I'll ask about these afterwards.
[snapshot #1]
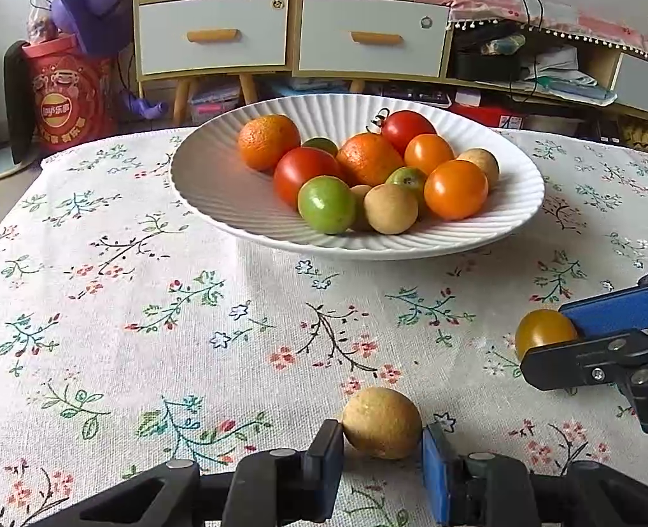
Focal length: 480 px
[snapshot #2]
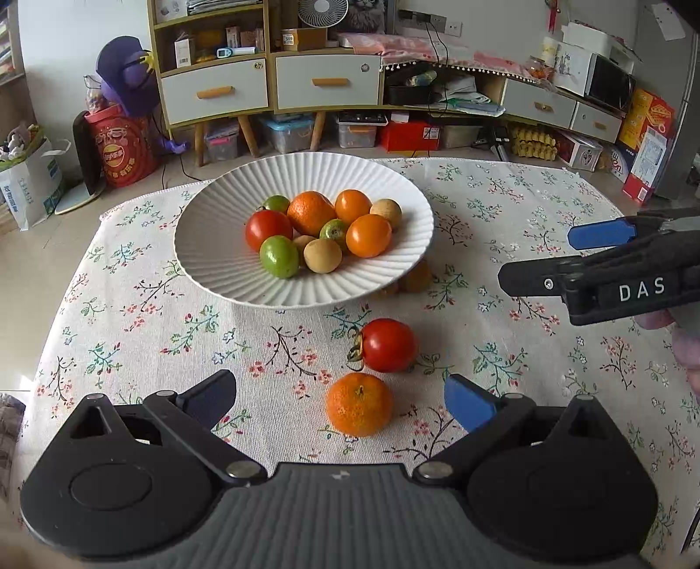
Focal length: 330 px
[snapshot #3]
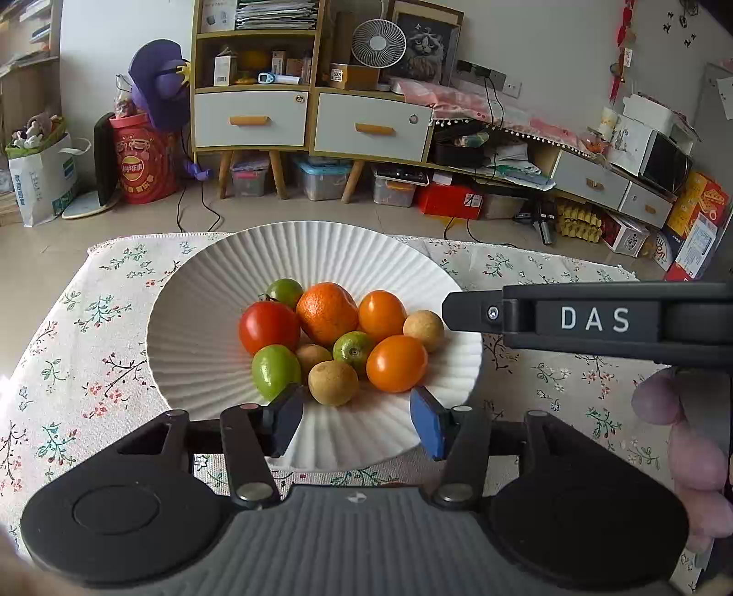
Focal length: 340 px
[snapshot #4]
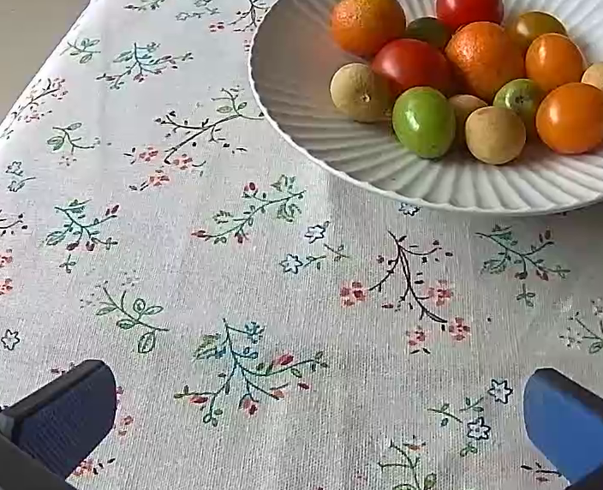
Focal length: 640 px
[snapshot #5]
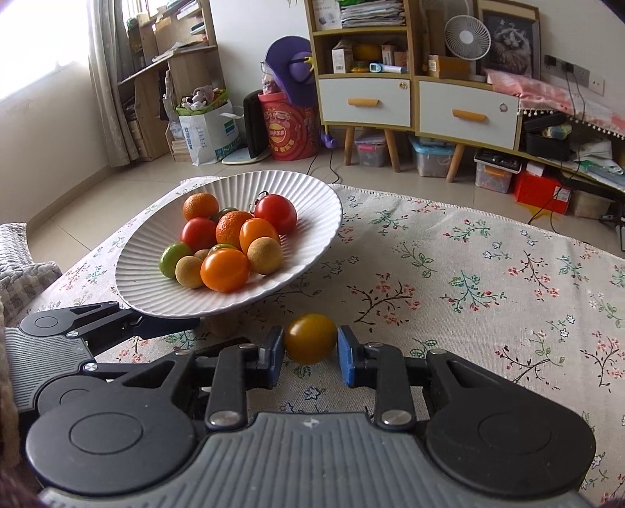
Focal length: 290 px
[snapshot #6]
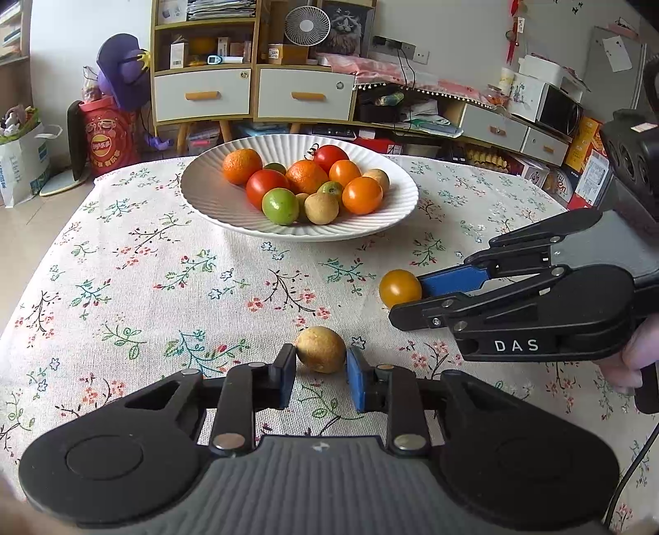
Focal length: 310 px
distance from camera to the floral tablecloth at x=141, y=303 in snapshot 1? Around 8.6 inches.
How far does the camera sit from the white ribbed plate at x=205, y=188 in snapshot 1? 9.4 inches or so.
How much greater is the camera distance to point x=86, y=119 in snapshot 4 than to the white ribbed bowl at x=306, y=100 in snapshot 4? My estimate is 2.0 inches.
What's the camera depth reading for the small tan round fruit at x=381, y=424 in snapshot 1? 5.6 inches or so.
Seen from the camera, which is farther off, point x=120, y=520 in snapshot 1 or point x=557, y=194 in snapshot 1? Point x=557, y=194 in snapshot 1 is more distant.
